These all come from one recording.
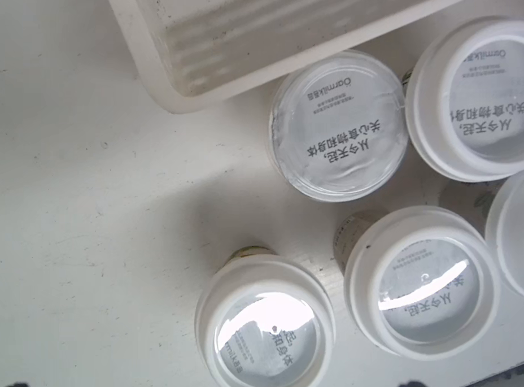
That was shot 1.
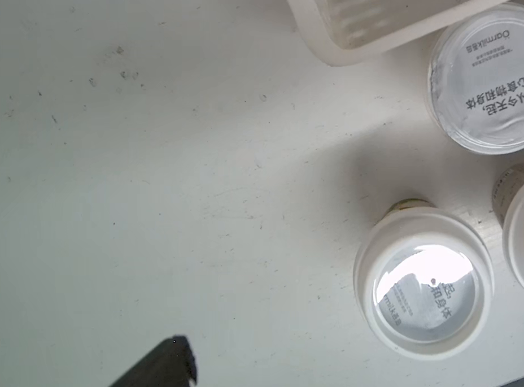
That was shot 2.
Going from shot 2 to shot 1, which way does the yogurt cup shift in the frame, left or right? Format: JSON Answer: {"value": "left"}
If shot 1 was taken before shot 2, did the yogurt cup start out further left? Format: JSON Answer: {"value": "yes"}
